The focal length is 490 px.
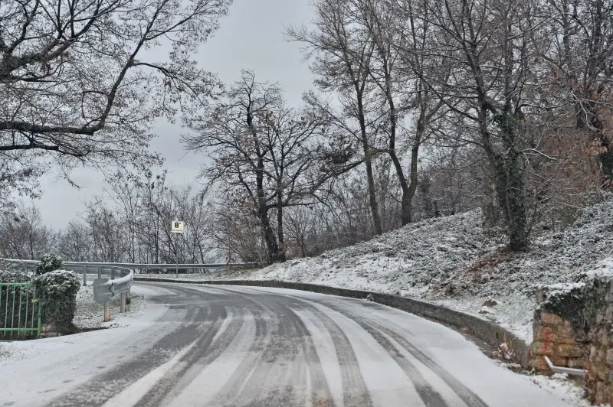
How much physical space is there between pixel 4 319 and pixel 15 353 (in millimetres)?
4949

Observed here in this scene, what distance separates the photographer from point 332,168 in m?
28.0

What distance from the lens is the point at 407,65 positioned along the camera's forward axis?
14.6m

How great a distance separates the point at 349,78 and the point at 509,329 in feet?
71.1

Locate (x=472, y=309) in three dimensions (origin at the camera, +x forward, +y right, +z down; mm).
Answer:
(10211, 3424, 2190)

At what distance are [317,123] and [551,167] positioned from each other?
18160 millimetres

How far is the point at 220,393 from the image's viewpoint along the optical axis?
534 centimetres

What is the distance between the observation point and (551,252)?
11.7m

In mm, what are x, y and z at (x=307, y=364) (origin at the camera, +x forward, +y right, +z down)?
(6617, 15, 2157)

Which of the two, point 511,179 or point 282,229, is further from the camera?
point 282,229

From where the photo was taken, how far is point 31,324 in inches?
395

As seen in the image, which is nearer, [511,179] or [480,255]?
[511,179]

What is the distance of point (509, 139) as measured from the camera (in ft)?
42.1

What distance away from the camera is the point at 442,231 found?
21.0m

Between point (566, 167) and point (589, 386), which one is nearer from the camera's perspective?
point (589, 386)

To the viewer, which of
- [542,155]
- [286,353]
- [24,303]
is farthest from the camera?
[542,155]

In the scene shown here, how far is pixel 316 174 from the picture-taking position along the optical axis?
29.3m

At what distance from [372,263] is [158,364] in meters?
14.2

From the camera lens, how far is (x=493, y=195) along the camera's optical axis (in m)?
14.8

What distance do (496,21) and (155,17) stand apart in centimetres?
1066

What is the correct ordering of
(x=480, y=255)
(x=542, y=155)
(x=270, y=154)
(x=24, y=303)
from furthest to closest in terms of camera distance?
(x=270, y=154), (x=480, y=255), (x=542, y=155), (x=24, y=303)

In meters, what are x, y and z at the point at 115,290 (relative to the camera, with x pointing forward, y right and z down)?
(10.83, -4.18, 1.90)

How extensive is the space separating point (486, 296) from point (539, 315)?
16.7 feet
